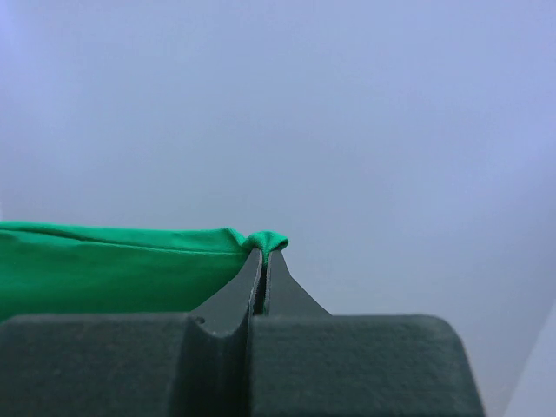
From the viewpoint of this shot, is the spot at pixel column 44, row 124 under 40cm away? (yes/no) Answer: No
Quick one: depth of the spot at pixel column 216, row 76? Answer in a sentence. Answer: The distance between the lens and the spot at pixel column 216, row 76 is 60.0cm.
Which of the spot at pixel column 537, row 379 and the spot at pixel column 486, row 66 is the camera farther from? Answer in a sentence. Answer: Between the spot at pixel column 486, row 66 and the spot at pixel column 537, row 379, the one that lies farther from the camera is the spot at pixel column 537, row 379.
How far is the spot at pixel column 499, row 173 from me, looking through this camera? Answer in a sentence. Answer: Relative to the camera, the spot at pixel column 499, row 173 sits at a depth of 54.5cm.
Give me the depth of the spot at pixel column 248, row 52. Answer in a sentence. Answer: From where the picture was taken, the spot at pixel column 248, row 52 is about 58.0cm away.
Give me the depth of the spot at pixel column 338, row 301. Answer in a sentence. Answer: The z-distance from the camera to the spot at pixel column 338, row 301 is 64.8cm.
